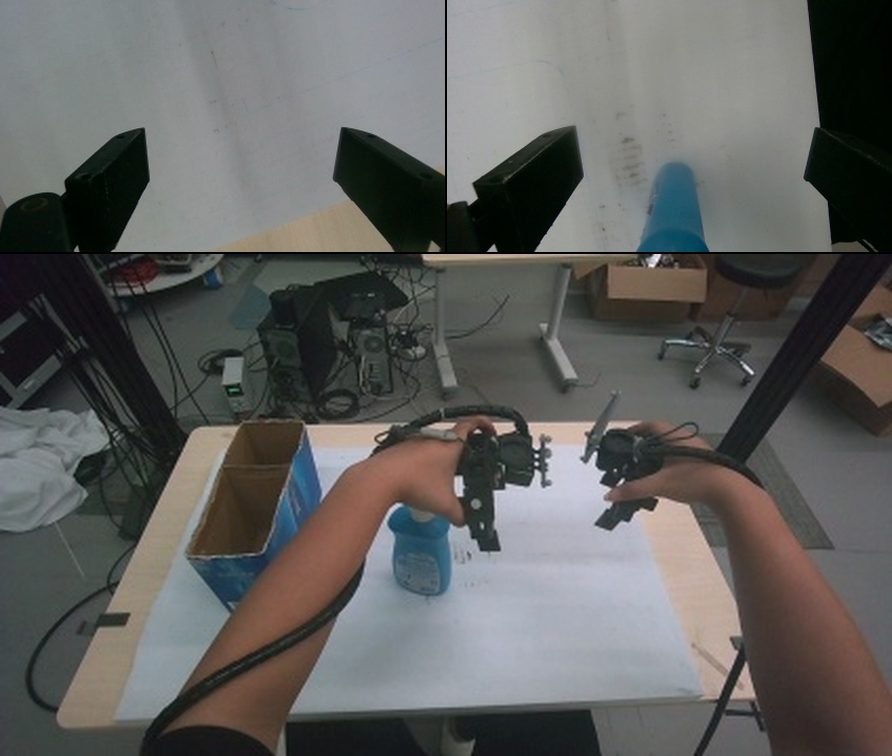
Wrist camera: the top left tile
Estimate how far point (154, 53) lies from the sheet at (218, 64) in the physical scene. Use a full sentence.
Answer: The actual distance between the sheet at (218, 64) and point (154, 53) is close to 5.8 centimeters.
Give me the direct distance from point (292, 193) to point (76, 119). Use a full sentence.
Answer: In the real scene, point (292, 193) and point (76, 119) are separated by 21.7 centimeters, point to point.
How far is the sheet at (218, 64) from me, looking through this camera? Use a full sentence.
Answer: Along the camera's viewing axis, the sheet at (218, 64) is 22.6 centimeters out.
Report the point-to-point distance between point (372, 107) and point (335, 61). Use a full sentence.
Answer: A straight line from point (372, 107) to point (335, 61) would be 5.9 centimeters long.
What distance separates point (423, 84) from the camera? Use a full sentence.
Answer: The distance from the camera to point (423, 84) is 24.3 centimeters.
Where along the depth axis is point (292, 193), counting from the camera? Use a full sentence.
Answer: In camera coordinates, point (292, 193) has a depth of 24.8 centimeters.
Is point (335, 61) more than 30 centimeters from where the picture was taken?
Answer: nope
